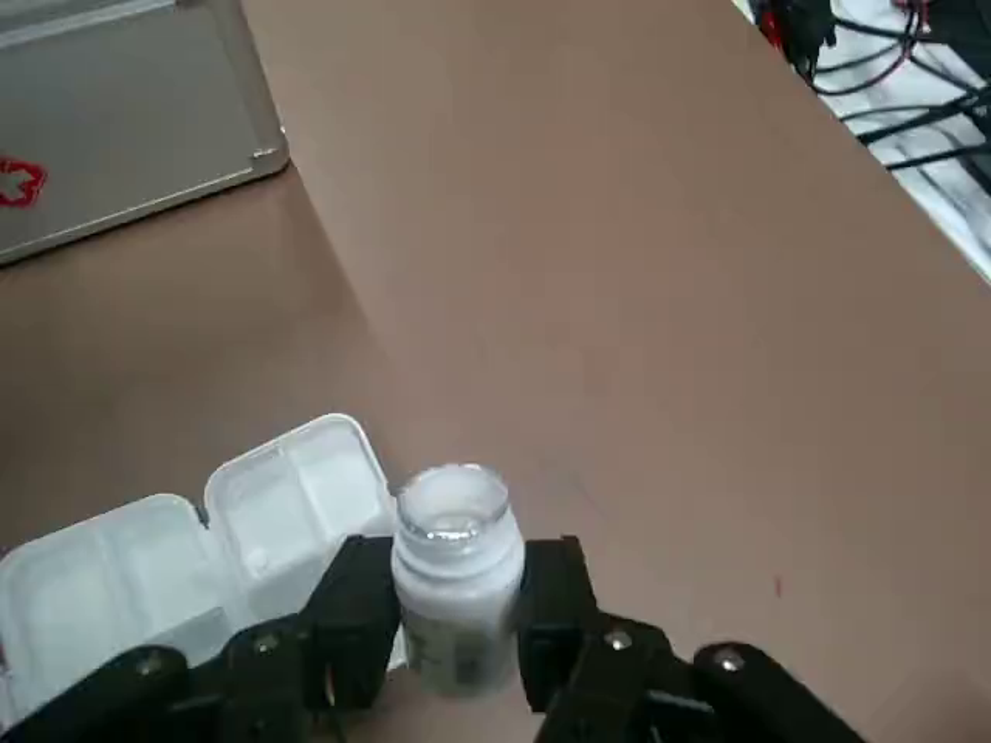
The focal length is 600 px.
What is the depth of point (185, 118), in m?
0.278
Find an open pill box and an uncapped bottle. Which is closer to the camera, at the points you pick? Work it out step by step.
Open pill box: at (233, 534), depth ≈ 25.7 cm
Uncapped bottle: at (452, 565), depth ≈ 11.5 cm
Comparison: 11.5 < 25.7
Answer: uncapped bottle
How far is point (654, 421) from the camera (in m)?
0.309
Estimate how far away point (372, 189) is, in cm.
34.4
